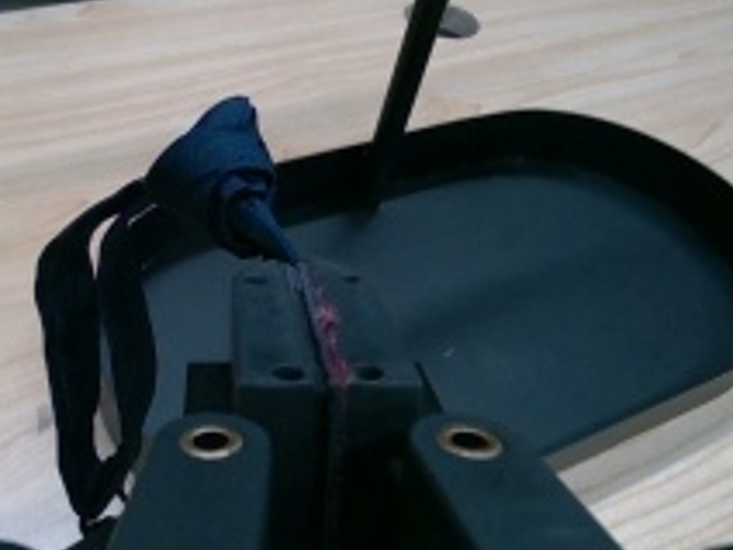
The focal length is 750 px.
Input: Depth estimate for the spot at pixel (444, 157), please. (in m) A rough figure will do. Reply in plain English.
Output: The depth of the spot at pixel (444, 157) is 0.37 m.
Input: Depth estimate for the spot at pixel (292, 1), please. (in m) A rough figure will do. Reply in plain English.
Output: The camera is separated from the spot at pixel (292, 1) by 0.49 m.
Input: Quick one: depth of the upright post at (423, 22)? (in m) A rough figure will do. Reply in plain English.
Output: The upright post at (423, 22) lies at roughly 0.29 m from the camera.
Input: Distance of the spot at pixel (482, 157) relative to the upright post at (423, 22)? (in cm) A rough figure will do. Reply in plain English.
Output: The segment joining the upright post at (423, 22) and the spot at pixel (482, 157) has a length of 11 cm.
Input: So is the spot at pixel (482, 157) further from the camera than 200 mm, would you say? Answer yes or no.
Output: Yes
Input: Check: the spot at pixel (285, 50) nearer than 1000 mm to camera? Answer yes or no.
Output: Yes
